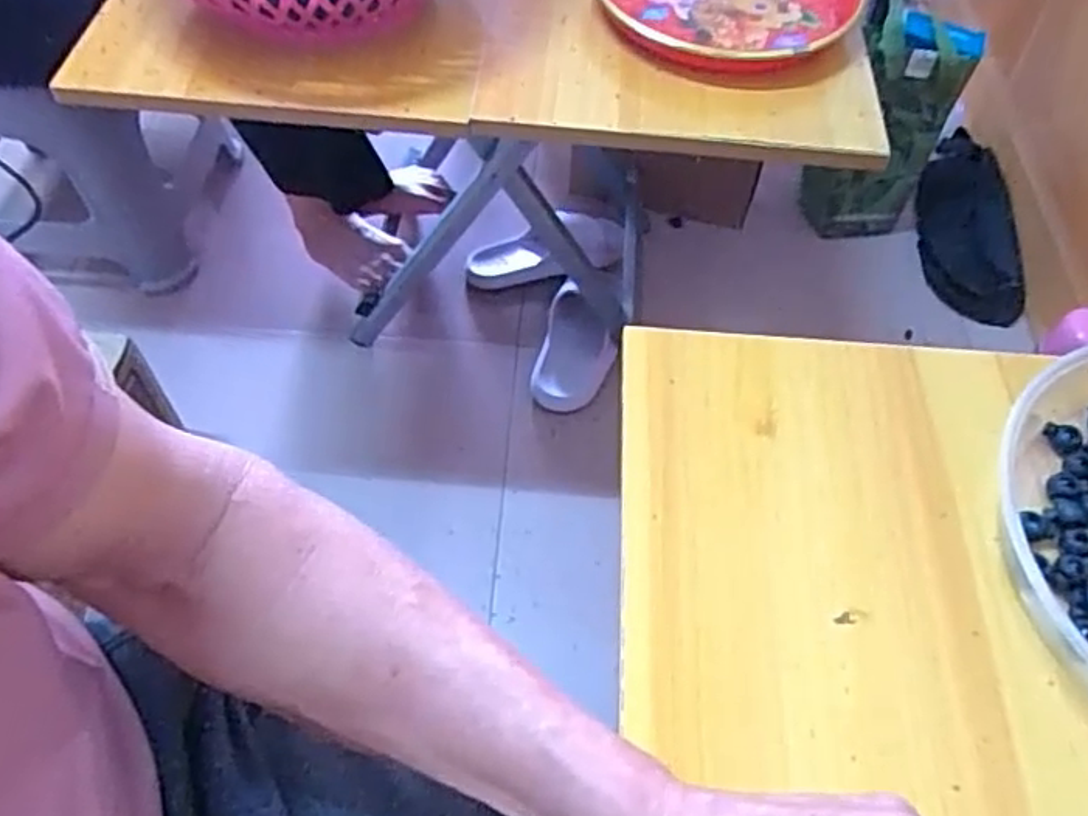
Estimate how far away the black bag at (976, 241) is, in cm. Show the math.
Endpoints: (958, 127), (994, 328)
True size ≈ 29.4 cm
Size in pixels = √((994 - 958)² + (328 - 127)²) = 204 px
Focal length ≈ 880 px
Depth = focal length · true size / size in pixels = 880 · 29.4 / 204 = 126.8 cm
